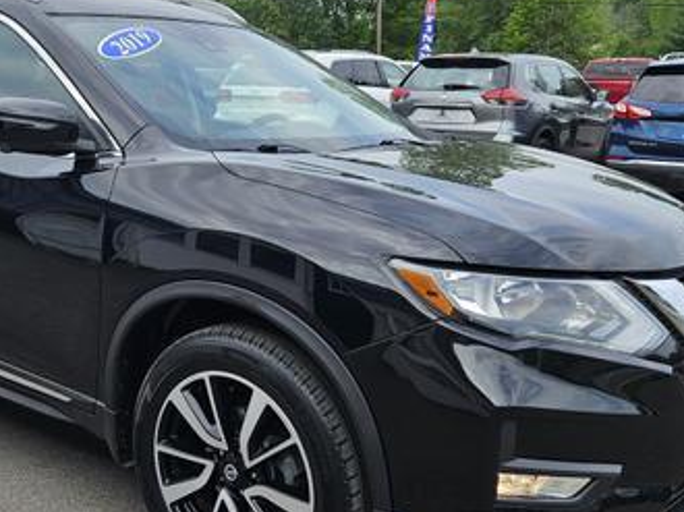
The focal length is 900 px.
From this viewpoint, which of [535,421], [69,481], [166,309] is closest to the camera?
[535,421]

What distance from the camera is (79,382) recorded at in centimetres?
268

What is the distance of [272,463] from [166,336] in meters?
0.52

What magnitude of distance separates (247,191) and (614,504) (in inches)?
45.1

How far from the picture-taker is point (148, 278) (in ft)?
8.02

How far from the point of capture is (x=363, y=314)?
2.11 meters

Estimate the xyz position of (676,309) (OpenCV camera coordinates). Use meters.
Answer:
(0.79, 0.13, 2.27)

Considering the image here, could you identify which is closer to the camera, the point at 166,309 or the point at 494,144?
the point at 166,309

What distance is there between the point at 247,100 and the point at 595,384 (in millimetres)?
1550

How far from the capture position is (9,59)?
2886mm

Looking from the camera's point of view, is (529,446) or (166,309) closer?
(529,446)

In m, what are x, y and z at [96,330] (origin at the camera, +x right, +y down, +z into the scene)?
(-0.73, 0.22, 2.59)

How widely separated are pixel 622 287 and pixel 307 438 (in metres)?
0.82

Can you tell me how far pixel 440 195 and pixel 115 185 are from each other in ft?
3.04

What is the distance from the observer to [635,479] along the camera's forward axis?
6.95 ft

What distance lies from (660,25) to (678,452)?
276 ft

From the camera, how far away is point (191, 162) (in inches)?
98.9

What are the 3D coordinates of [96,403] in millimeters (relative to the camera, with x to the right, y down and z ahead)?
(-741, 445, 2652)

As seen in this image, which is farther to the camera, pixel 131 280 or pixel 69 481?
pixel 69 481

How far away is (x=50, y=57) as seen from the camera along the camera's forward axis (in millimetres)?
2782

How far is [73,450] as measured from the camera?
10.9 ft

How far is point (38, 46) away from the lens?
2817 mm

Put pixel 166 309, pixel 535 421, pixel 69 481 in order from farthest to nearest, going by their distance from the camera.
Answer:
pixel 69 481
pixel 166 309
pixel 535 421
